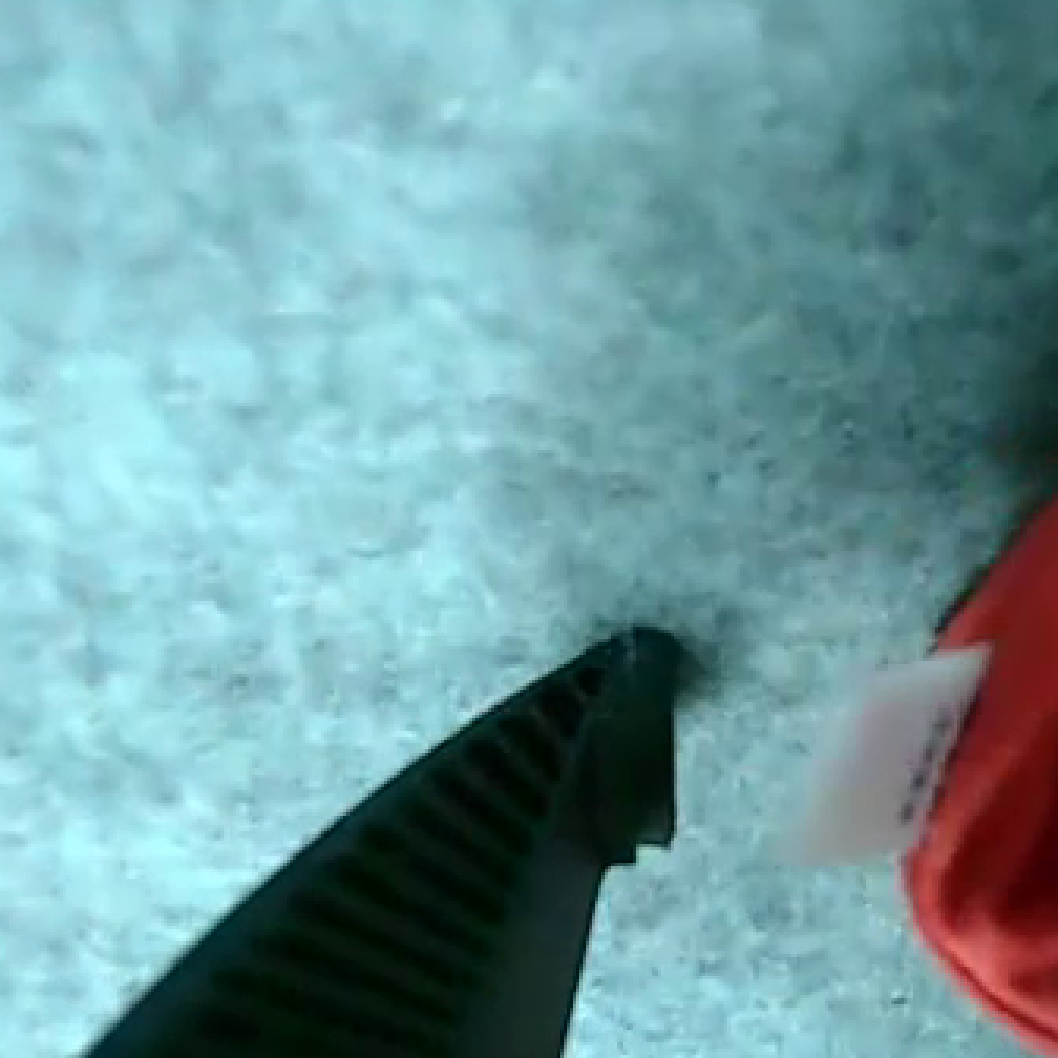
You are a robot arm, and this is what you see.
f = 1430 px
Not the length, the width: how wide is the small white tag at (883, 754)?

1.1 centimetres

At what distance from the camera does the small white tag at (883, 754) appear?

13.8 centimetres

